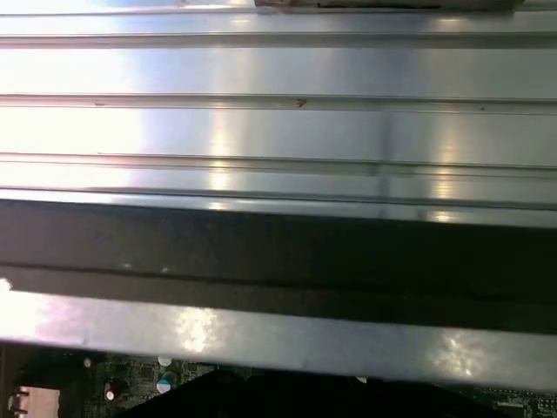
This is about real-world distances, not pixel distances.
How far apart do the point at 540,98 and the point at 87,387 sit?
1.032 feet

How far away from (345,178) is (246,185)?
62mm

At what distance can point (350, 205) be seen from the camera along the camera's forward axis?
21.3 cm

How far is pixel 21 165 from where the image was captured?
0.739 feet

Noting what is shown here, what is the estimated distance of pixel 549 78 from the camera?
0.20 m

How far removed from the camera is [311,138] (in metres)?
0.21

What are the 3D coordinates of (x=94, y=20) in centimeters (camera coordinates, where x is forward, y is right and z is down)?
(22.2, -11.9, -12.6)

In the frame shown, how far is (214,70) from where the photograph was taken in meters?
0.21

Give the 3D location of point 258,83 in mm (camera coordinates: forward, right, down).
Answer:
(215, -12, -82)

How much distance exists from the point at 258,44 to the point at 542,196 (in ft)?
0.63

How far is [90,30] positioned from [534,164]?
0.943 ft

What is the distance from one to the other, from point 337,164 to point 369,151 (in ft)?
0.07

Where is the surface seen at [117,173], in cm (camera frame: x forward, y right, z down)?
(22.2, -10.3, -2.6)

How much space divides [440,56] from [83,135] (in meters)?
0.23

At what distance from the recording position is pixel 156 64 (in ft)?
0.71

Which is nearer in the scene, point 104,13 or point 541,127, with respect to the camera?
point 541,127

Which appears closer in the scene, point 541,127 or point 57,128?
point 541,127

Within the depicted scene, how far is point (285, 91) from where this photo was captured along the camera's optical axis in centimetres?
21.5

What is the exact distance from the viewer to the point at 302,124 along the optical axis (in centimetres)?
21.6

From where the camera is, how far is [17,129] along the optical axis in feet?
0.74
